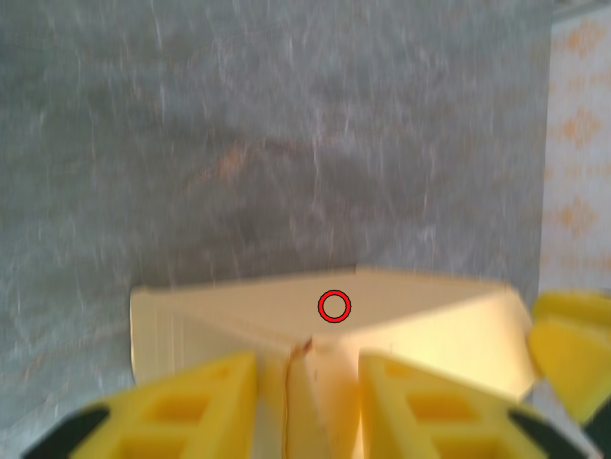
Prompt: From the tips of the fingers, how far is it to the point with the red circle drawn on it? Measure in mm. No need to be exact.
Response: 47

